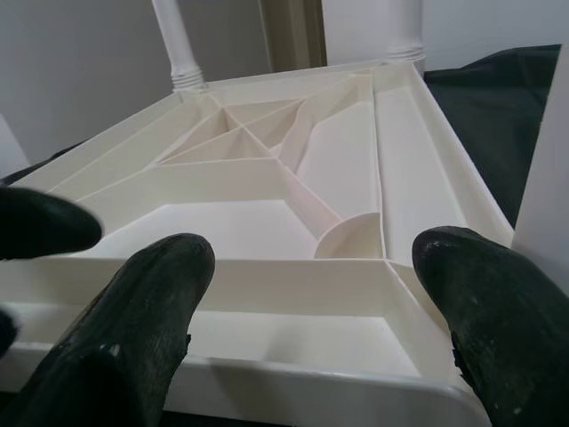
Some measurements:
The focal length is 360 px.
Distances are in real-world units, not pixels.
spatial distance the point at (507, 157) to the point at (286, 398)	20cm
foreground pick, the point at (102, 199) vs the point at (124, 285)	the point at (124, 285)
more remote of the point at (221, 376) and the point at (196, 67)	the point at (196, 67)
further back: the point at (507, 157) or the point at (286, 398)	the point at (507, 157)
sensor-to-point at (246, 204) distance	23cm
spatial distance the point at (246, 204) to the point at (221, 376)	14cm
